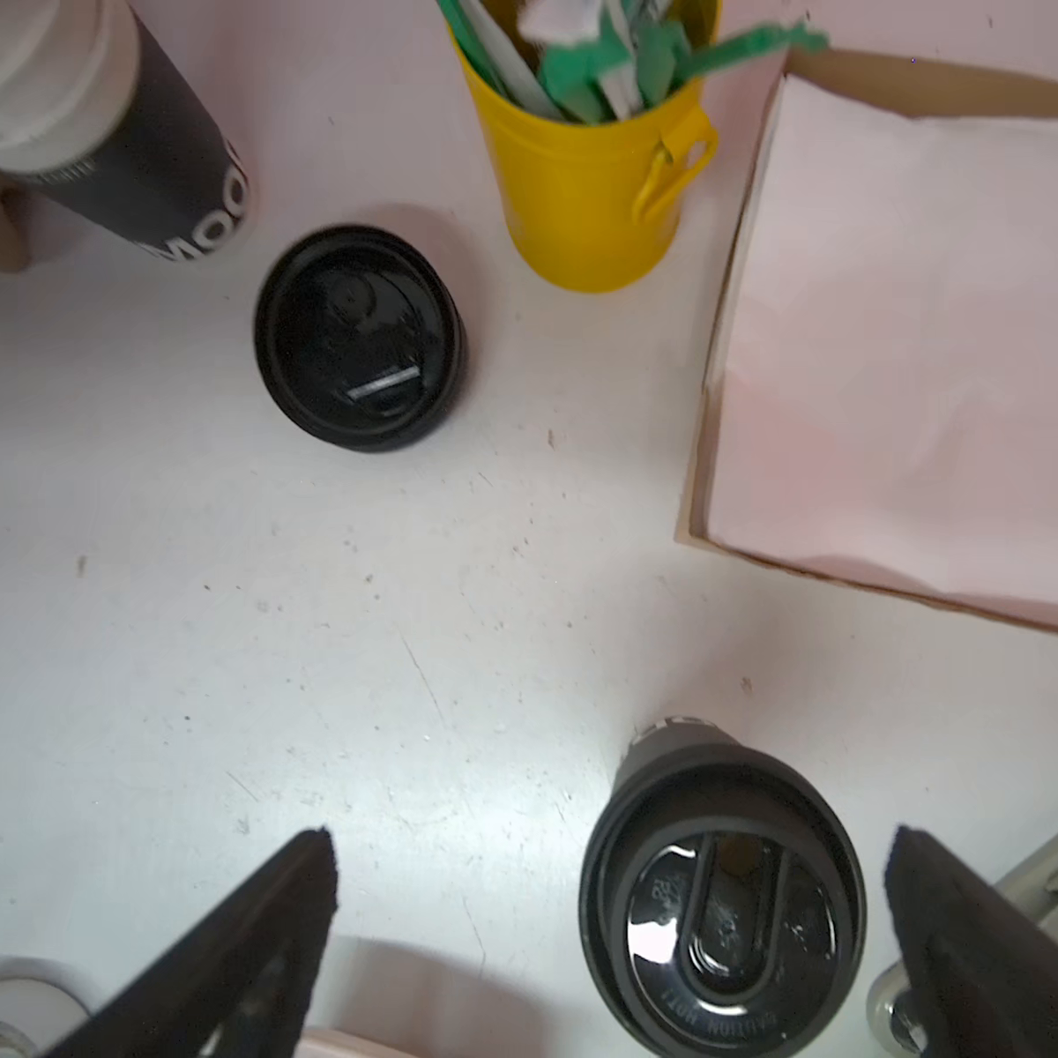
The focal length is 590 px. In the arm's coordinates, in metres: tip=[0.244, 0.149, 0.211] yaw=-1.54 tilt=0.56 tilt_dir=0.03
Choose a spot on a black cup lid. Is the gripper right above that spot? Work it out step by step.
Black cup lid: pixel (359, 324)
Spot straight below the gripper: (613, 678)
Error right in the image: about -0.122 m
Error up in the image: about 0.158 m
Image right, in the arm's axes = (cos(yaw), sin(yaw)) = (cos(-1.54), sin(-1.54)) = (0.031, -1.000)
Image up, in the arm's axes = (-sin(yaw), cos(yaw)) = (1.000, 0.031)
Move = error right * image right + error up * image up = -0.122 * (0.031, -1.000) + 0.158 * (1.000, 0.031) = (0.154, 0.127) m
Target = tip + move = (0.244, 0.149) + (0.154, 0.127) = (0.398, 0.276) m
Length of the move = sqrt(0.154^2 + 0.127^2) = 0.200 m
Lined up (within 0.02 m)? 0.200 >= 0.02, so no
